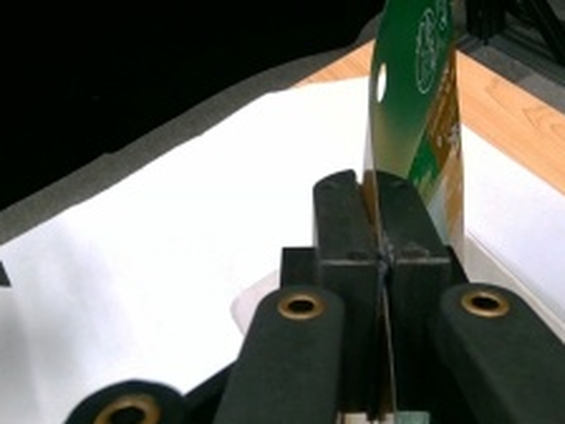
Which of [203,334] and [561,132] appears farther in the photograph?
[561,132]

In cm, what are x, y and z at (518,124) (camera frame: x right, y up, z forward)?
(20.2, 7.4, 45.3)

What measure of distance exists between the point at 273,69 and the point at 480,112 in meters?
1.060

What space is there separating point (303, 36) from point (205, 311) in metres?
1.168

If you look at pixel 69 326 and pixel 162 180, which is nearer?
pixel 69 326

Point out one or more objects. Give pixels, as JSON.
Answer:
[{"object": "bag", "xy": [419, 89]}]

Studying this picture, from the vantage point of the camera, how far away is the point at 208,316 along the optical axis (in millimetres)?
404

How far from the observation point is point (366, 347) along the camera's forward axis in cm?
8.0

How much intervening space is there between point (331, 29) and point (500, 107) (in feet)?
3.501

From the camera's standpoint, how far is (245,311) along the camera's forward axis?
0.295 metres

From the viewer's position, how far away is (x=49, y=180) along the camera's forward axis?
146.1 cm

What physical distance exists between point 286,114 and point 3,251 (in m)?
0.283

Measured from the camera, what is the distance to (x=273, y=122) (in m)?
0.519

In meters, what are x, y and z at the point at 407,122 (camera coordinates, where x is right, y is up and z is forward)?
(0.025, 0.018, 0.108)

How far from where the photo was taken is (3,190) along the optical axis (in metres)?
1.453

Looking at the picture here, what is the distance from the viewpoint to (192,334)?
0.399 m

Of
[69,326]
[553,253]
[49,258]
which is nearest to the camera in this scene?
[553,253]

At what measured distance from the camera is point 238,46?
1.383 metres
